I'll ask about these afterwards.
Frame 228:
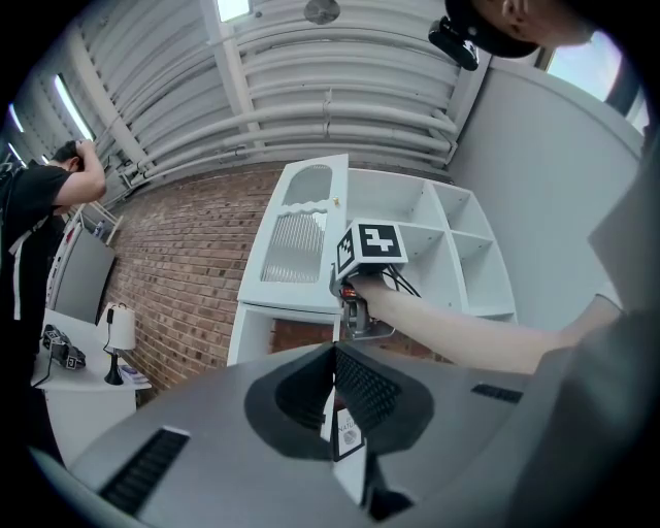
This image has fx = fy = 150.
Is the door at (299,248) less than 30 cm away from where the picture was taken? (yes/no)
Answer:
No.
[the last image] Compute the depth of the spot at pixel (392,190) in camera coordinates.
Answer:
~72.3 cm.
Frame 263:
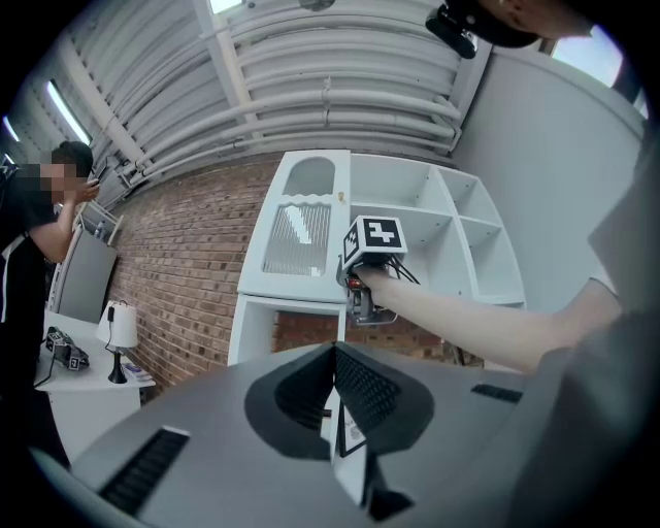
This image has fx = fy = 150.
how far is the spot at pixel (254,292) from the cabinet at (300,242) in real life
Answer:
~18.8 cm.
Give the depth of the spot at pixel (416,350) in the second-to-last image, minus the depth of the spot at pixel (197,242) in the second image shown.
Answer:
-23.8 cm.
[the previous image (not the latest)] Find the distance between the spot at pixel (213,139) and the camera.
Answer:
~102.1 cm.
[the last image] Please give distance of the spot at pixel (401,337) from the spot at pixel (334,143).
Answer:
~147.1 cm.
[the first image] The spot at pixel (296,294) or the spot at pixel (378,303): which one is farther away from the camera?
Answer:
The spot at pixel (296,294).
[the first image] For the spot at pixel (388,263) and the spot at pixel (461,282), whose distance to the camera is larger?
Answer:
The spot at pixel (461,282).
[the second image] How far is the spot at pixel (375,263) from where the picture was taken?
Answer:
~24.2 cm.
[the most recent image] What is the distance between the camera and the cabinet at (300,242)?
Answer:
~44.2 cm.
